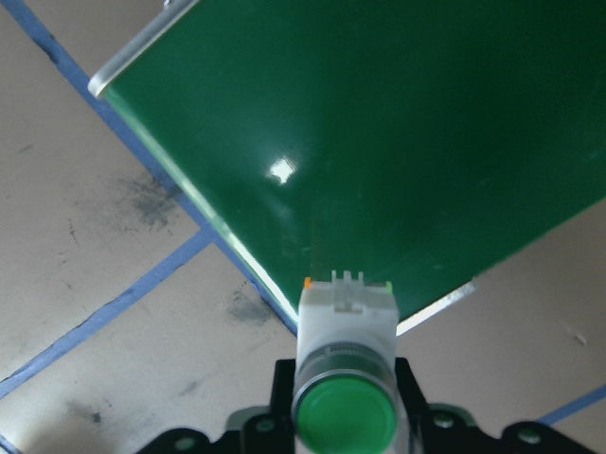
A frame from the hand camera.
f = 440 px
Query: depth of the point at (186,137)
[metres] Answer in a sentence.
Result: In this image, the depth of the point at (186,137) is roughly 0.172 metres.
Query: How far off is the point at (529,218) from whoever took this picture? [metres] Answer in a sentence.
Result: The camera is separated from the point at (529,218) by 0.174 metres.
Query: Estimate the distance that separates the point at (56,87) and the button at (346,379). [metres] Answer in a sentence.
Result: The real-world distance between the point at (56,87) and the button at (346,379) is approximately 0.228 metres.
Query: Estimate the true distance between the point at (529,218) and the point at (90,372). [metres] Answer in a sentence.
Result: The estimated distance from the point at (90,372) to the point at (529,218) is 0.289 metres.
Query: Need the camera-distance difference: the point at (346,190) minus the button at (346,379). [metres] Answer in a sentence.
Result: The difference in camera distance, the point at (346,190) minus the button at (346,379), is 0.071 metres.
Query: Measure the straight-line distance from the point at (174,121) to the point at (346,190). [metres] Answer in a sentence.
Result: distance from the point at (174,121) to the point at (346,190) is roughly 0.072 metres
